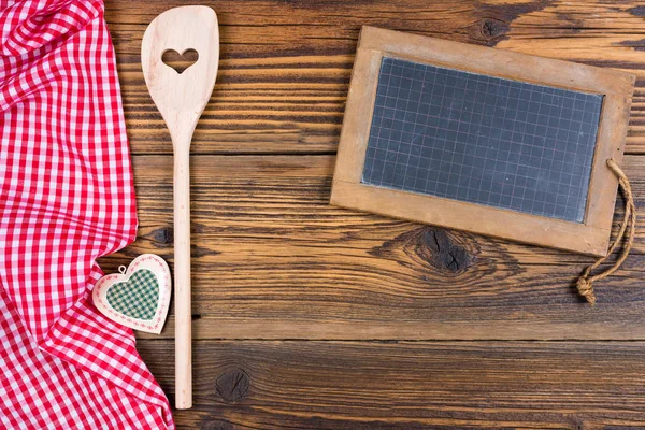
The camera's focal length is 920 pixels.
Say how far the twine string near x=624, y=227 is from the spatula handle near x=183, y=277.
A. 46.4 cm
B. 65.4 cm
C. 32.9 cm
Answer: C.
How much distance separates the camera from the wooden frame of chalkboard?
A. 68.4 cm
B. 36.9 cm
C. 235.3 cm
D. 126.9 cm
Answer: A.
How far apart, point to point, are the wooden frame of chalkboard near x=467, y=211 and the green checkered heart near x=135, y=296?
A. 43.8 cm
B. 25.7 cm
Answer: B.
Say the depth of the spatula handle.
A. 43.6 cm
B. 107.5 cm
C. 68.5 cm
D. 27.8 cm
Answer: C.
At what distance from the camera does the twine string appear?
A. 104.7 cm
B. 68.3 cm
Answer: B.
How far does the camera sit from the green checkered heart near x=135, y=296?
A. 69.8 cm
B. 151.1 cm
Answer: A.
